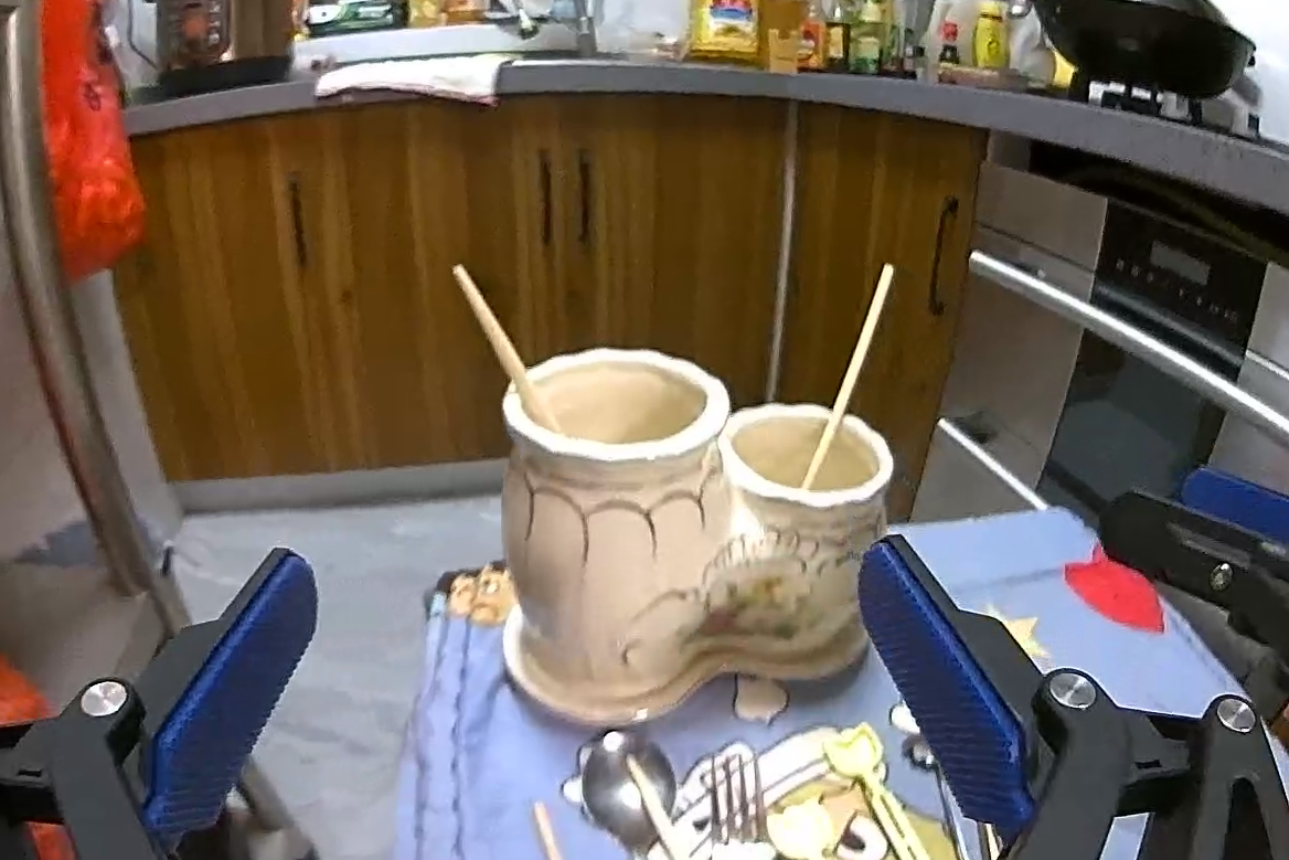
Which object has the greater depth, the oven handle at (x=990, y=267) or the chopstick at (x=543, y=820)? The oven handle
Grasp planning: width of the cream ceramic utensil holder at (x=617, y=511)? 83 mm
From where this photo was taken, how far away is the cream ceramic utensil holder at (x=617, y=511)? 230 mm
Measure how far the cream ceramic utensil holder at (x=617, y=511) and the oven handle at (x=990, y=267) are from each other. 599 mm
